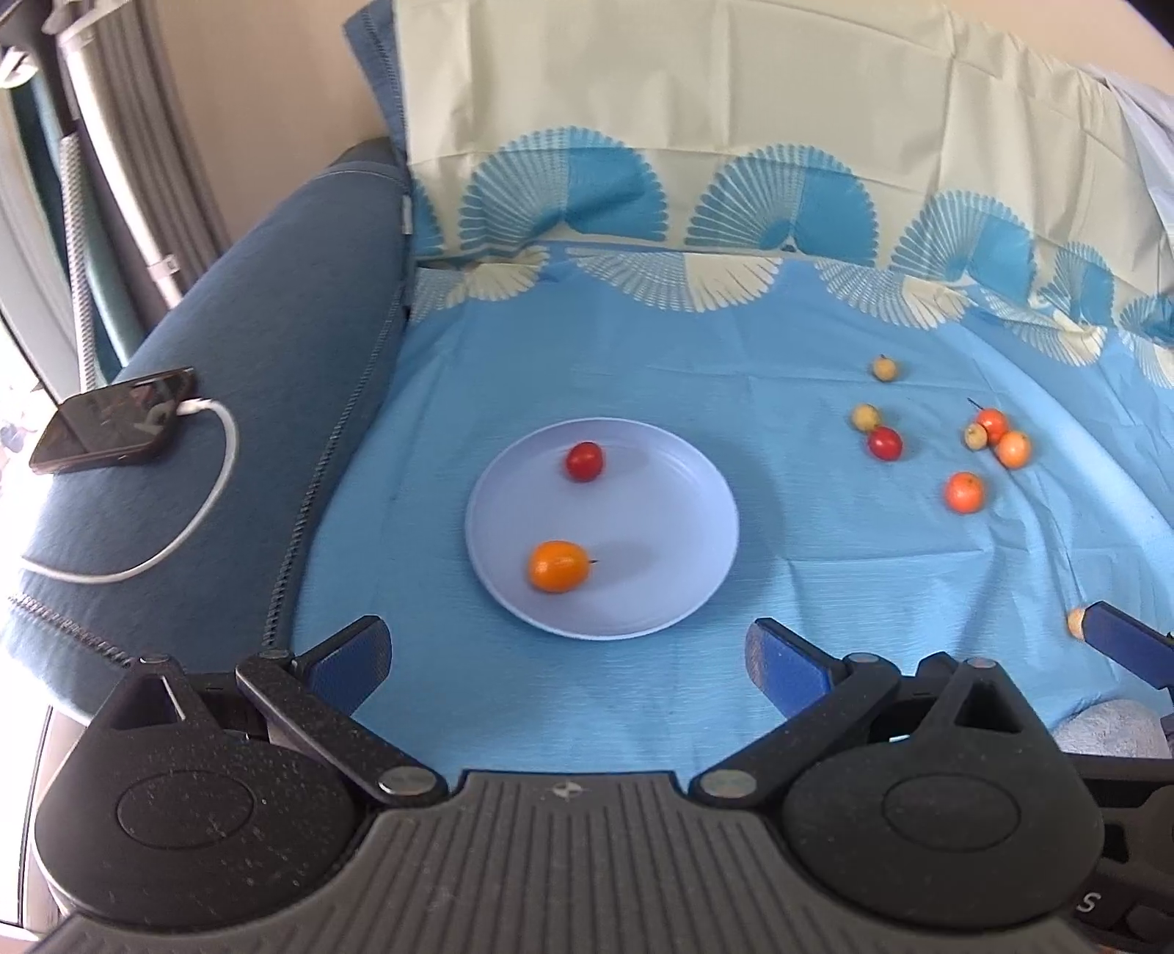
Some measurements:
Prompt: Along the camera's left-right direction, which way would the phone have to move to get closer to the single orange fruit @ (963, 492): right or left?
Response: right

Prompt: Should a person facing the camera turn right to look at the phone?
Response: yes

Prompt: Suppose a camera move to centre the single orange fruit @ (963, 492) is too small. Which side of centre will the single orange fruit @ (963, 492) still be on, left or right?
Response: right

